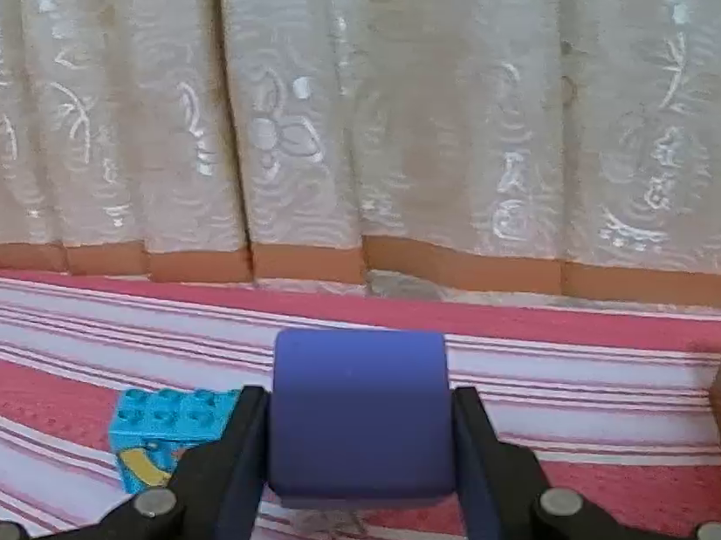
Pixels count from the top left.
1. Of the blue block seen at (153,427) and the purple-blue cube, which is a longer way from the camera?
the blue block
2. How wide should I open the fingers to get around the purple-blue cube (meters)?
approximately 0.039 meters
